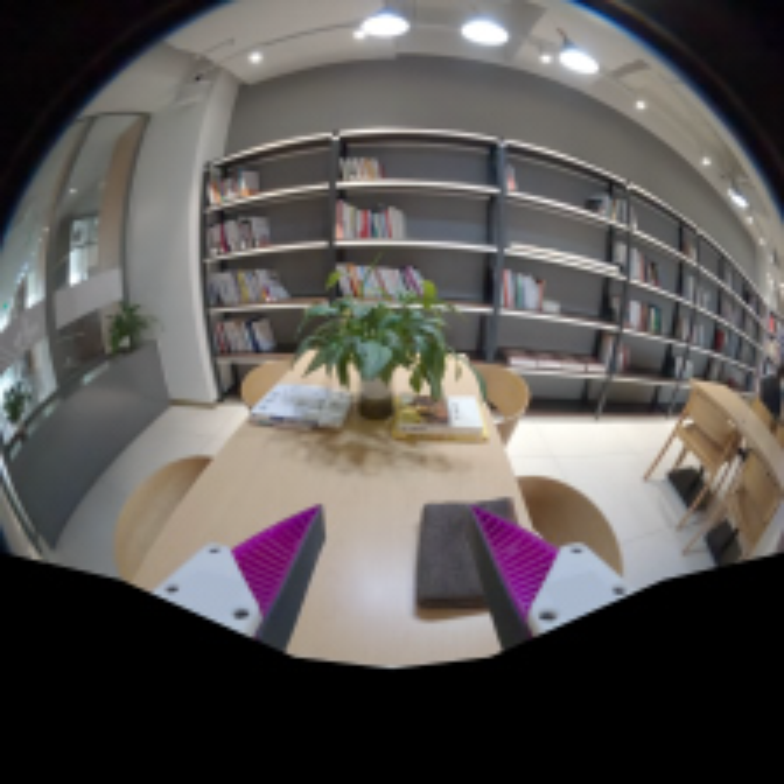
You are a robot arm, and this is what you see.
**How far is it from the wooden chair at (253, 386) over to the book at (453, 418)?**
Approx. 73.4 cm

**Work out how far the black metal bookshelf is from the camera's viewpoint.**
Approx. 164.1 cm

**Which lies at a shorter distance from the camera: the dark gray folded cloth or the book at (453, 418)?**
The dark gray folded cloth

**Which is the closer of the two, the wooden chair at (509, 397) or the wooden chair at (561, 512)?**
The wooden chair at (561, 512)

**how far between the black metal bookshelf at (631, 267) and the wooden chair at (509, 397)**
Approx. 176.0 cm

